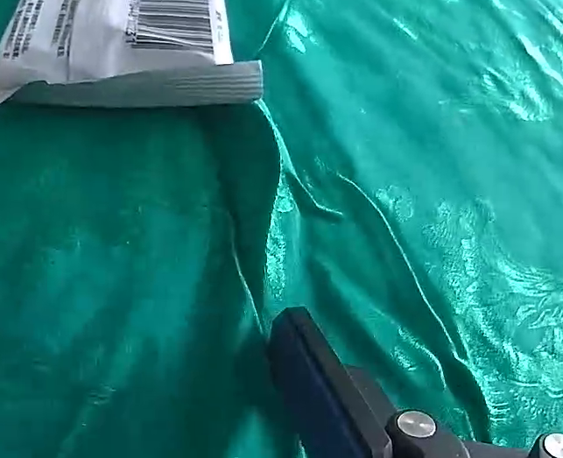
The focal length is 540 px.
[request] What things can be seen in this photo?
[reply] cloth, packet, gripper finger
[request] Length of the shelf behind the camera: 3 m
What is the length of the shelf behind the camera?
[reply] 3 m
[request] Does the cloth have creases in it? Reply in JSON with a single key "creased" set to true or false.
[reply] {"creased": true}
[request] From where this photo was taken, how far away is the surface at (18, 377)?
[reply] about 10.6 centimeters
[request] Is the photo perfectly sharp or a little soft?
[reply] a little soft
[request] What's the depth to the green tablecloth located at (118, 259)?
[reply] about 12.9 centimeters
